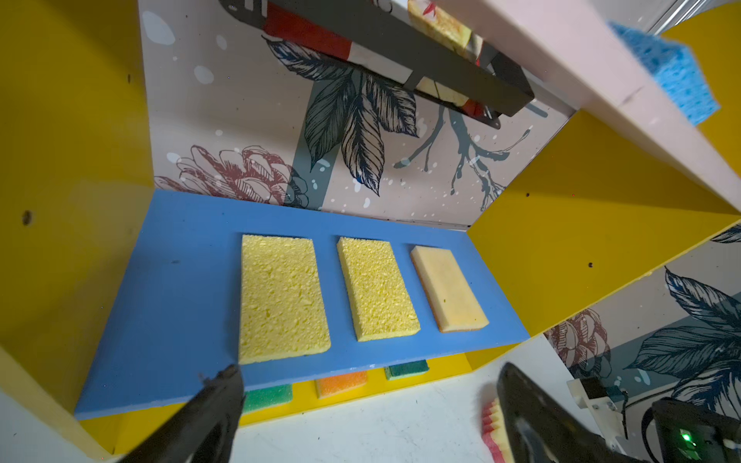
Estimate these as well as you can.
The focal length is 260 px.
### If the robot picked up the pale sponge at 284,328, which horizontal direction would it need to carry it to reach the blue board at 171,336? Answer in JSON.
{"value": "left"}

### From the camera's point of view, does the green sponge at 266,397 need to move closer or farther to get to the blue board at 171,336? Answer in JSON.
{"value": "closer"}

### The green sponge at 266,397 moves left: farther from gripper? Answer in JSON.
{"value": true}

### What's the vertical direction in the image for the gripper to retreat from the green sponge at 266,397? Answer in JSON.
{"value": "up"}

